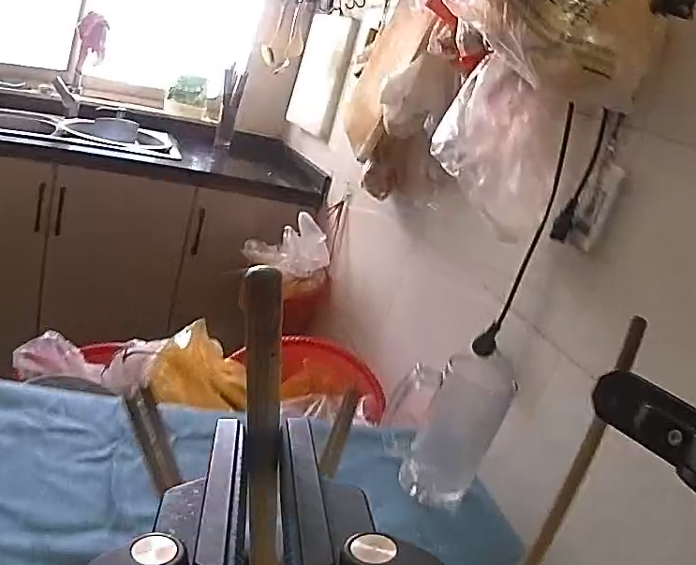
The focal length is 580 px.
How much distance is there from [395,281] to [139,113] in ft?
3.778

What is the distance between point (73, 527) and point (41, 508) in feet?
0.109

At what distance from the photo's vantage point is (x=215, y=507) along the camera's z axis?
0.088 meters

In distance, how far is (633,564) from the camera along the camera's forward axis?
54.2cm

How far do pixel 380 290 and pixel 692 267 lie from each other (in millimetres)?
720

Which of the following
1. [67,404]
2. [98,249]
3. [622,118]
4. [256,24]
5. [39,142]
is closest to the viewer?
[67,404]

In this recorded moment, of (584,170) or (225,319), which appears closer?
(584,170)

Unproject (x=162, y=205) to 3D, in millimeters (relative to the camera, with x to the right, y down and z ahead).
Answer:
(-470, -198, 1411)

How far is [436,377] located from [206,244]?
1.040 m

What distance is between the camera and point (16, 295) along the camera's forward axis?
136.3 centimetres

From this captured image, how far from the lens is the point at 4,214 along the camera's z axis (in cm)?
126.7

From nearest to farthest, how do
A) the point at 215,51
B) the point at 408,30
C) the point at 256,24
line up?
1. the point at 408,30
2. the point at 256,24
3. the point at 215,51

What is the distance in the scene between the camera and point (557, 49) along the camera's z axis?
58.3cm

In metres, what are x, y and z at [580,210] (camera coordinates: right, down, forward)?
(0.308, -0.093, 0.713)

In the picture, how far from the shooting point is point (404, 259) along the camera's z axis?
1.127 meters

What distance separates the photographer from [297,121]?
1745 millimetres

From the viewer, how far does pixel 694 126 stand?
0.560 m

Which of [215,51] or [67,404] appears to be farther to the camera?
[215,51]

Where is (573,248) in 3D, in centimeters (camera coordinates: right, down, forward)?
(30.3, -4.5, 72.9)

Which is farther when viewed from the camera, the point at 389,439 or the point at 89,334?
the point at 89,334

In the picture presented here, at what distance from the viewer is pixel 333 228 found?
1.460m

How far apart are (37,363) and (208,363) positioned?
11.49 inches

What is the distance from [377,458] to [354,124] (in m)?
0.759
